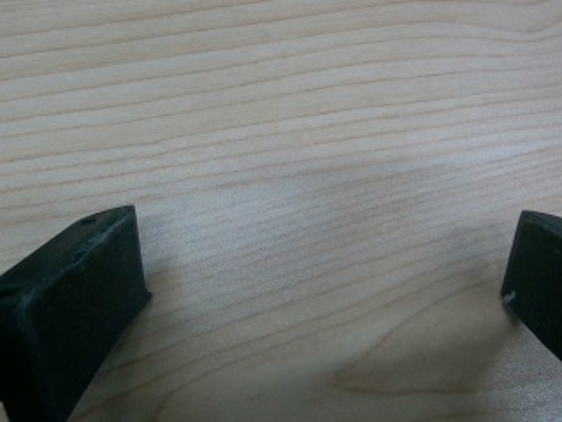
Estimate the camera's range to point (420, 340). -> ~9.8 centimeters
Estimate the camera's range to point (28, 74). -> ~13.6 centimeters
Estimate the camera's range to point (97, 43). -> ~14.2 centimeters
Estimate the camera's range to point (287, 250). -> ~10.8 centimeters
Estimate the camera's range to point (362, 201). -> ~11.4 centimeters
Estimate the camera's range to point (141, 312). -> ~10.1 centimeters
